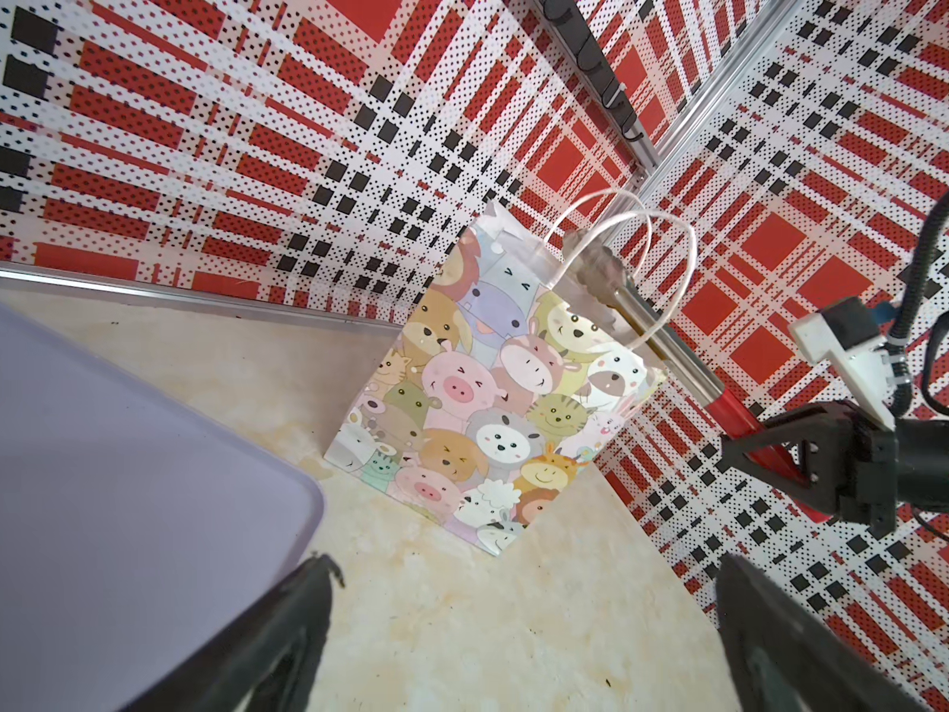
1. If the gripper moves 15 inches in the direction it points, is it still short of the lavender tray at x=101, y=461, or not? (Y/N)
N
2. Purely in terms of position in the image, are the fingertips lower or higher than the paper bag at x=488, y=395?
lower
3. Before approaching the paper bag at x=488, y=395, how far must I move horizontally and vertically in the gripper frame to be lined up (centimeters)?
left 2.7 centimeters and down 9.9 centimeters
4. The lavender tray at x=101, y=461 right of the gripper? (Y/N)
N
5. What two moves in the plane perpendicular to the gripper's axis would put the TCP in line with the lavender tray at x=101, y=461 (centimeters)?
left 28.8 centimeters and down 9.8 centimeters
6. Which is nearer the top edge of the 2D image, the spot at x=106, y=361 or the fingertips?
the spot at x=106, y=361
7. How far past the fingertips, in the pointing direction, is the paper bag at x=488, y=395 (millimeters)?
232 millimeters
